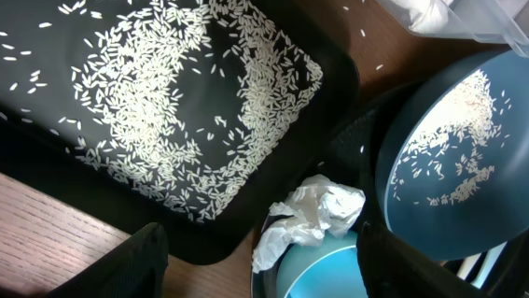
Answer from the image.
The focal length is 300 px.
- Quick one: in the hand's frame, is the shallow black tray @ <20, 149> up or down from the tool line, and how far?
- 25 mm down
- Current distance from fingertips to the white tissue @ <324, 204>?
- 156 mm
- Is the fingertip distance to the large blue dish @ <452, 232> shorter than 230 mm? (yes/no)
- no
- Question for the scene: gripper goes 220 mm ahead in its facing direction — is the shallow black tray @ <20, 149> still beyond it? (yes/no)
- no
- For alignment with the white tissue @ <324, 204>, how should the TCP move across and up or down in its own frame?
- 49 mm right, 86 mm down
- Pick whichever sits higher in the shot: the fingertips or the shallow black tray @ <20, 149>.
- the shallow black tray @ <20, 149>
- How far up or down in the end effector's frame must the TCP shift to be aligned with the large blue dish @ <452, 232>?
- 150 mm down
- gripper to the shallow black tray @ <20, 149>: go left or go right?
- left
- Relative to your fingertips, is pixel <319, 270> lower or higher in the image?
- lower
